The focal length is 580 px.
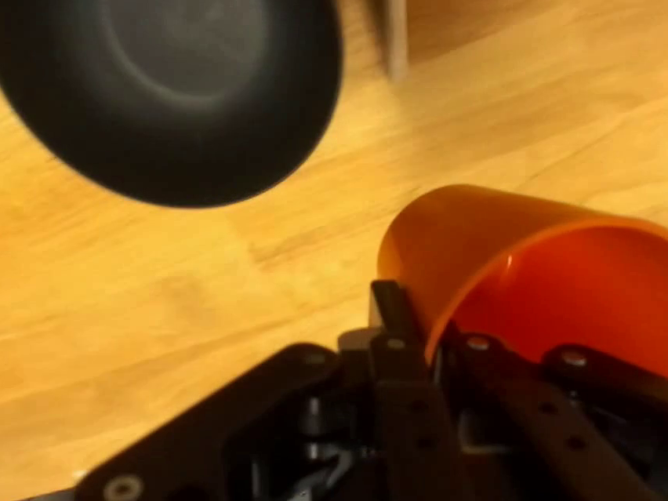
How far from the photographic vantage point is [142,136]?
341 mm

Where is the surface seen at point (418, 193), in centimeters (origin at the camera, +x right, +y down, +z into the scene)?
(5.8, -3.9, 40.1)

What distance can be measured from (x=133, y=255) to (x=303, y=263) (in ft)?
0.43

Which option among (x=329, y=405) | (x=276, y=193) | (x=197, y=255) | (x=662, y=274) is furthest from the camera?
(x=197, y=255)

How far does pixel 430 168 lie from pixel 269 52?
0.430 feet

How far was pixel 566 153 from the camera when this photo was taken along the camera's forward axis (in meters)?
0.38

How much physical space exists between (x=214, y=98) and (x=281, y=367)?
26.8 centimetres

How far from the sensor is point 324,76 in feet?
0.95

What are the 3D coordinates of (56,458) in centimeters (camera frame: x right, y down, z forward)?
(-30.6, 22.9, 61.4)

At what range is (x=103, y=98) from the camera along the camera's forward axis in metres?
0.33

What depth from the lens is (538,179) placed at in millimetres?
395

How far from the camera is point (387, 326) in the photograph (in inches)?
5.46

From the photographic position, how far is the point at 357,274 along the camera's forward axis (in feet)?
1.47

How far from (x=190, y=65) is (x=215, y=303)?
20.1 cm

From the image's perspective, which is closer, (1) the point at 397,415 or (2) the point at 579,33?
(1) the point at 397,415

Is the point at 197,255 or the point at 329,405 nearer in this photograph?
the point at 329,405

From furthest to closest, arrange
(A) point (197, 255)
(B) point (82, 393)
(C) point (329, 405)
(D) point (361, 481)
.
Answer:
(B) point (82, 393) > (A) point (197, 255) > (C) point (329, 405) > (D) point (361, 481)

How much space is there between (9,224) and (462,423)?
40.6 cm

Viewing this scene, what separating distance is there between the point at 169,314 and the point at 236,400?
1.286 ft

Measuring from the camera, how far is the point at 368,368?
124mm

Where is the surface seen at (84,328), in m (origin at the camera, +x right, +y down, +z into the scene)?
(-0.218, 0.068, 0.490)

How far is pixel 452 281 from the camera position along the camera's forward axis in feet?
0.46

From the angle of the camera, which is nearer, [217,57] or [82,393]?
[217,57]
